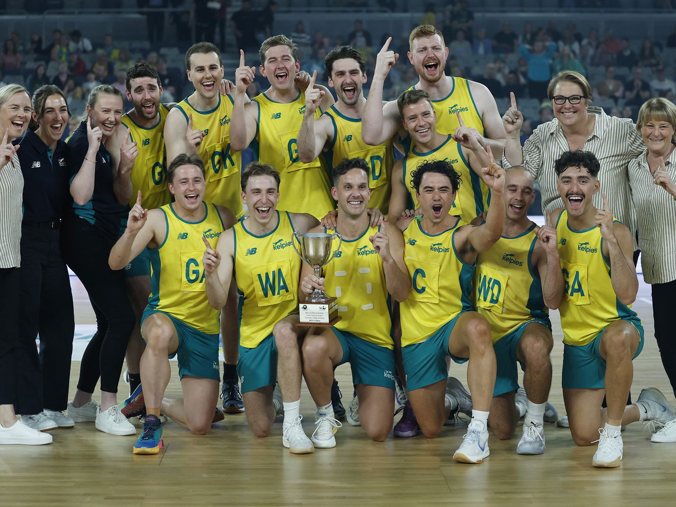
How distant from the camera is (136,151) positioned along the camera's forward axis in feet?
14.6

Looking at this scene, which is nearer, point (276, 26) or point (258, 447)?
point (258, 447)

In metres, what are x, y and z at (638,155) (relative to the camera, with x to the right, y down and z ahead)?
(1.65, -0.54, 4.48)

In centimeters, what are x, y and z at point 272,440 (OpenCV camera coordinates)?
(-34, 97, 424)

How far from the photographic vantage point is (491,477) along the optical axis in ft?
11.9

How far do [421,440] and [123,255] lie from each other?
71.8 inches

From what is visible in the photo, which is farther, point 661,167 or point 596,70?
point 596,70

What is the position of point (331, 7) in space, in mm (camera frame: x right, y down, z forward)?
(-125, -4679, 15444)

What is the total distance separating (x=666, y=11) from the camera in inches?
597

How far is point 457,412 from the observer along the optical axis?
4.58 meters

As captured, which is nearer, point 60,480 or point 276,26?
point 60,480

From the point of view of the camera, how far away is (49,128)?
4.29 metres

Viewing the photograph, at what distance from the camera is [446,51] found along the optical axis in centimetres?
469

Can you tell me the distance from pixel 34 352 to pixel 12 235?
636 millimetres

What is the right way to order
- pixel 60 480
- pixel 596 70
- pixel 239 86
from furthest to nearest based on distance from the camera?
pixel 596 70 → pixel 239 86 → pixel 60 480

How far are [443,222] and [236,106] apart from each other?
1320 millimetres

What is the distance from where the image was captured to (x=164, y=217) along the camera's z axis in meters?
4.42

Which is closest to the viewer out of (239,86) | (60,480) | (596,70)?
(60,480)

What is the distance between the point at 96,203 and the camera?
14.8 feet

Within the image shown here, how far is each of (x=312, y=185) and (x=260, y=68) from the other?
75cm

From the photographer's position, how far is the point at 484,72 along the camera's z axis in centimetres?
1392

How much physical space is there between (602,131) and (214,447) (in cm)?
266

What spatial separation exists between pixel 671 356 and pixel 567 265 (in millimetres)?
790
